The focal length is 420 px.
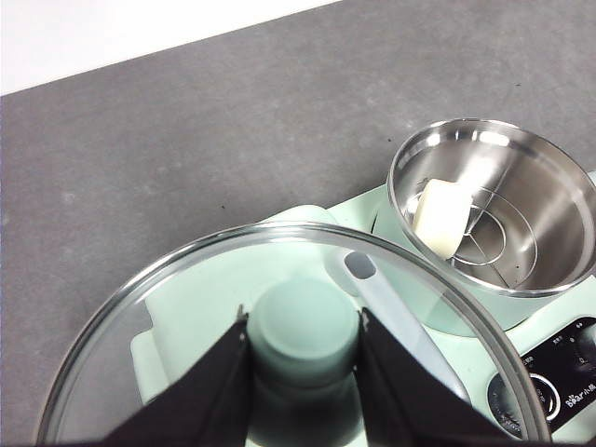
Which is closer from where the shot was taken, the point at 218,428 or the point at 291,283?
the point at 218,428

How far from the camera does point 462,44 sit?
0.65 metres

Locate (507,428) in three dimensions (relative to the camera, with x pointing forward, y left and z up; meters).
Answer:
(0.299, -0.143, -0.144)

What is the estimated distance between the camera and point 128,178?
475mm

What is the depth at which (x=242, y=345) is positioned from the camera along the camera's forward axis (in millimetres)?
97

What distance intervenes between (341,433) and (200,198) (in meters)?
0.39

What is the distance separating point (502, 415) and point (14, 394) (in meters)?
0.38

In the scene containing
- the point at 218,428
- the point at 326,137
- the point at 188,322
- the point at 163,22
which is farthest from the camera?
the point at 163,22

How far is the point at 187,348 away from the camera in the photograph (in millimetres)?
250

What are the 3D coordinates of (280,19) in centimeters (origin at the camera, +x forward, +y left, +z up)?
(66.0, 3.8, 31.9)

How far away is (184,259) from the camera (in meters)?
0.17

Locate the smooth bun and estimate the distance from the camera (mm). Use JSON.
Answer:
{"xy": [444, 217], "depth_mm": 326}

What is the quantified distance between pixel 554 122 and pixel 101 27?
0.60 meters

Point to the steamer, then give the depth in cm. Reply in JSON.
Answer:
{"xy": [495, 209], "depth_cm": 37.3}

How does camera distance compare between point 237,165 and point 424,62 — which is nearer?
point 237,165

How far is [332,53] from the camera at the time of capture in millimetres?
620

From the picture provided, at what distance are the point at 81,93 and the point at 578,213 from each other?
22.26 inches

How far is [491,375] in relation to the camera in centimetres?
32.2

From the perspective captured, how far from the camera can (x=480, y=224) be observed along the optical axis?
1.227 feet
